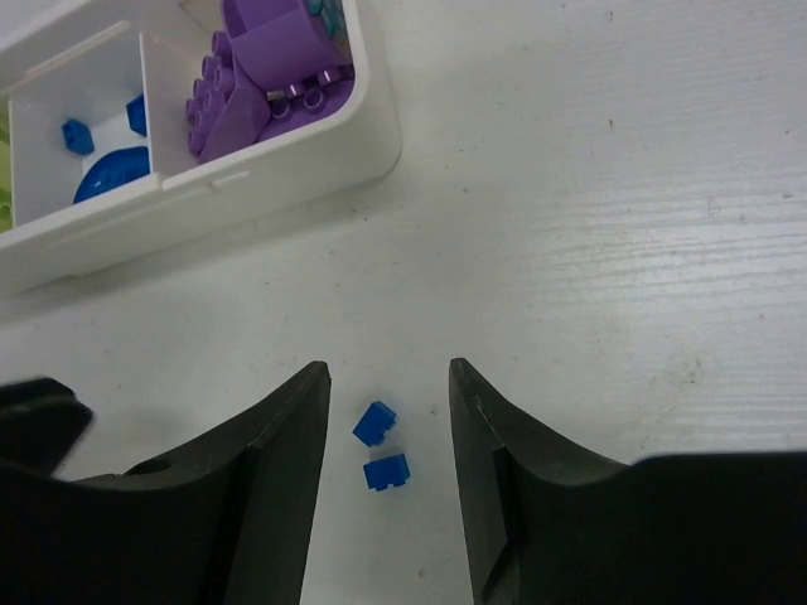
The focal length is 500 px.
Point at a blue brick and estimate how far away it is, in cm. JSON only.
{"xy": [376, 421], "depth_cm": 20.0}
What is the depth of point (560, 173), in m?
0.192
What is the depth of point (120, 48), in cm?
22.6
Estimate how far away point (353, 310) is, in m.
0.215
